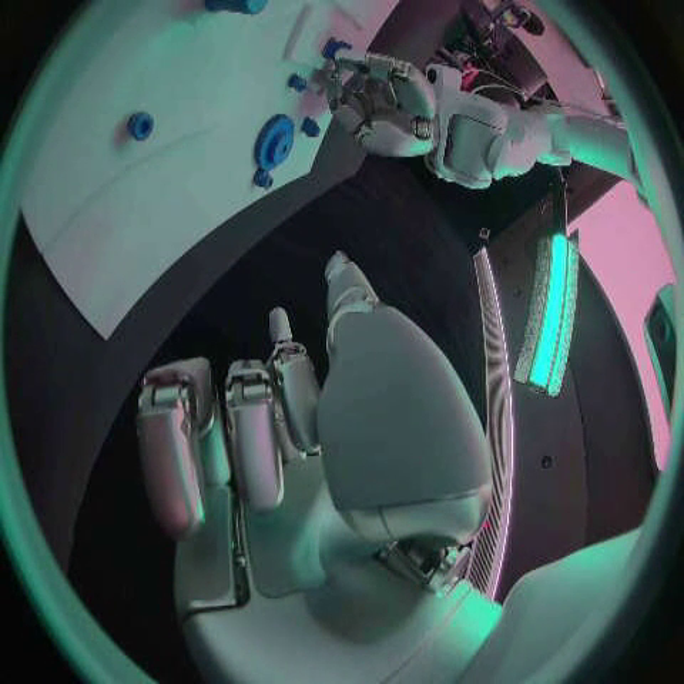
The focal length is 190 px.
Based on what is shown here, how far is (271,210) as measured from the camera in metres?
0.325

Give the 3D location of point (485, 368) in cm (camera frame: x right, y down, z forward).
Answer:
(122.2, 17.8, 129.3)

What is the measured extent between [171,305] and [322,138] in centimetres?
34.2

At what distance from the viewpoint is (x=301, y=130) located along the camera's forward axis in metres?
0.214

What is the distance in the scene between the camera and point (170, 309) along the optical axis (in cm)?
20.5

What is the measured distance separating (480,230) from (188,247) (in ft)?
9.350

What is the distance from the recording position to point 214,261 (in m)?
0.254

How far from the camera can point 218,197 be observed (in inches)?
6.77

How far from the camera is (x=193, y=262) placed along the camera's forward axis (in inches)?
8.10

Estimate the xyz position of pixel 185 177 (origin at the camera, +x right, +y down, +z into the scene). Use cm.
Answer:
(-13.4, -11.7, 11.4)

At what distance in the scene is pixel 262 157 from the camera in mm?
177

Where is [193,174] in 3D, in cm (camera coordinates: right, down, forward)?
(-13.1, -12.2, 11.9)

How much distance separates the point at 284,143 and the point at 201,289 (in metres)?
0.218

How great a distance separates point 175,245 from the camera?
0.154m

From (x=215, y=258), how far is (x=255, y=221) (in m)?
0.094

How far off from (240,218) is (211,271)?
8.1 cm

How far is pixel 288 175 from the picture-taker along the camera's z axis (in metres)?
0.281

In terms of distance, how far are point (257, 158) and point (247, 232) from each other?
0.138m
